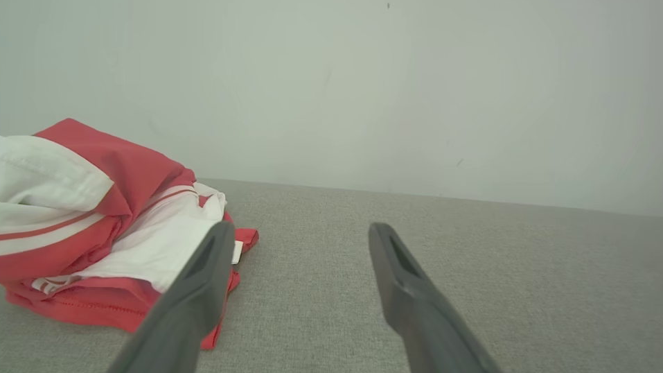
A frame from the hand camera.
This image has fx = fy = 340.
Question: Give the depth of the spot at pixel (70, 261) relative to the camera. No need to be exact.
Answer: 205 millimeters

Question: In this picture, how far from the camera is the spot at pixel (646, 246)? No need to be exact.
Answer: 423 millimeters

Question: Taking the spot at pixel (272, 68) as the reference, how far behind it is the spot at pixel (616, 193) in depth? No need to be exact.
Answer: 123 millimeters

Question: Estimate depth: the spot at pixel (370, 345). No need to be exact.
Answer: 231 millimeters

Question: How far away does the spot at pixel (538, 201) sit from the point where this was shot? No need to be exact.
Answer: 716 millimeters

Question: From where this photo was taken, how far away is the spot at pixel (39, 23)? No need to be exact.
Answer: 537 millimeters

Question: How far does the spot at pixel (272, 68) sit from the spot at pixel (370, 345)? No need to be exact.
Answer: 496 millimeters

